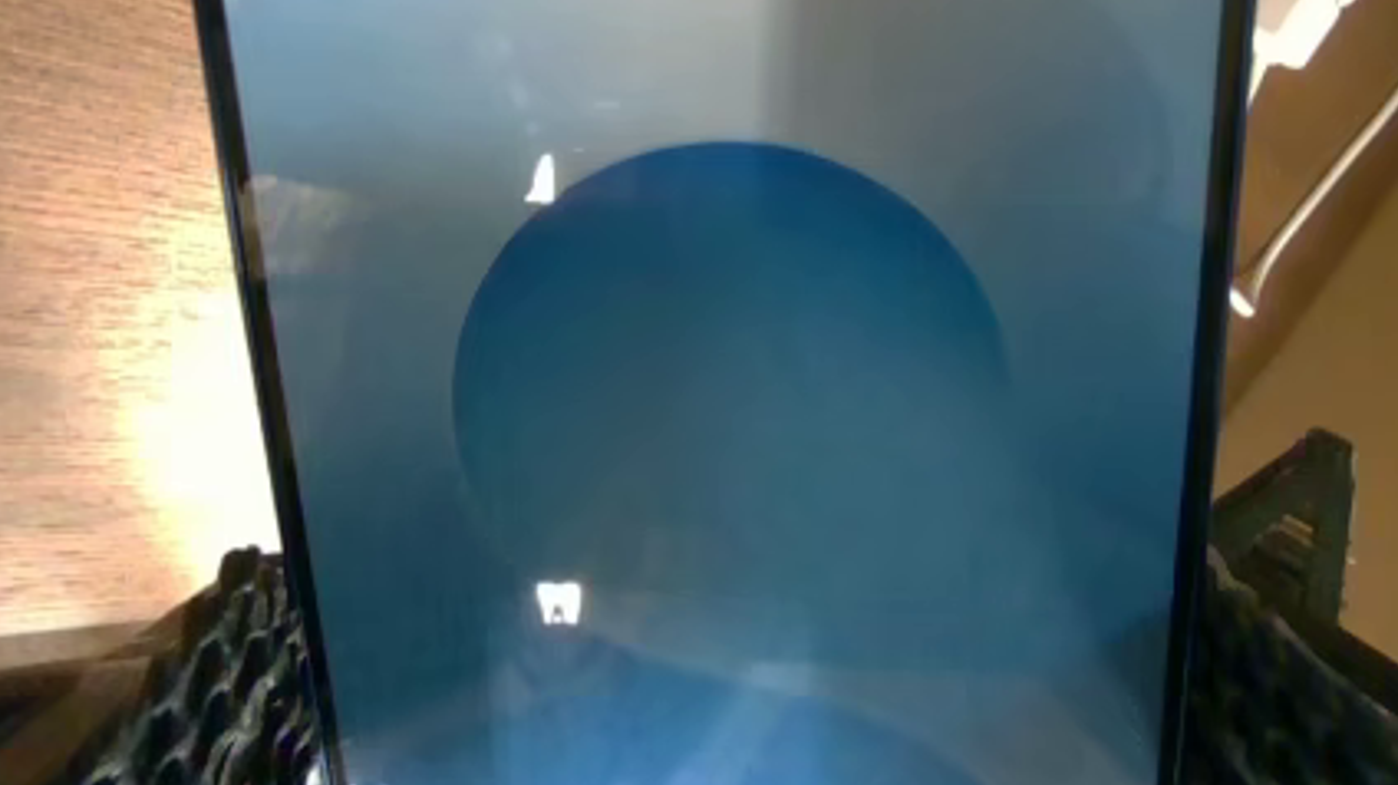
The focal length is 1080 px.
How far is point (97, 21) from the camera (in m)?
0.23
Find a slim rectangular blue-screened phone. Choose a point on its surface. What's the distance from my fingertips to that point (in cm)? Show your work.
Where the fingertips would meet: pixel (743, 615), depth: about 9.5 cm
Slim rectangular blue-screened phone: pixel (727, 31), depth: about 7.8 cm
Forward = object depth - fingertip depth = 7.8 - 9.5 = -1.7 cm
Right of the fingertips: about -0.1 cm
Down from the fingertips: about -4.9 cm
Distance = sqrt(forward^2 + right^2 + down^2) = sqrt((-1.7)^2 + (-0.1)^2 + (-4.9)^2) = 5.2 cm
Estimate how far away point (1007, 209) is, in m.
0.08
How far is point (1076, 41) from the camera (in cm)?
7.7
